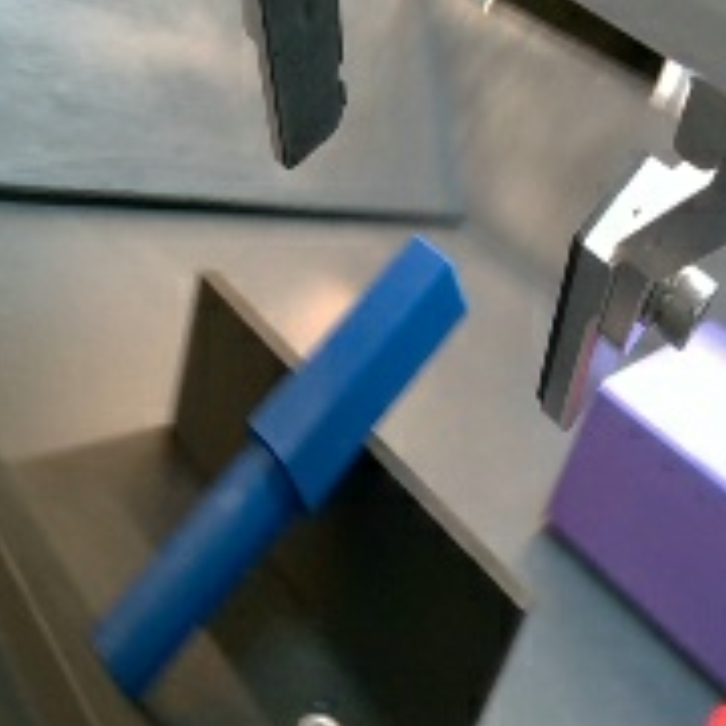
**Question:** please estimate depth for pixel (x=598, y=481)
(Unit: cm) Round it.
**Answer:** It's 24 cm away.

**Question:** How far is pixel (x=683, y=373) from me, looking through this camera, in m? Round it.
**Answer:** Depth: 0.30 m.

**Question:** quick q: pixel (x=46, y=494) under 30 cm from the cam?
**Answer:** Yes

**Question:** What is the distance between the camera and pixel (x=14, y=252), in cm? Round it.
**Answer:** Pixel (x=14, y=252) sits about 26 cm away.

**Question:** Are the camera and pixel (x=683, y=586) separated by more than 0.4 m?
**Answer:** No

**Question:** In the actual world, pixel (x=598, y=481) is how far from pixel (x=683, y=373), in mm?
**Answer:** Roughly 94 mm in a straight line.

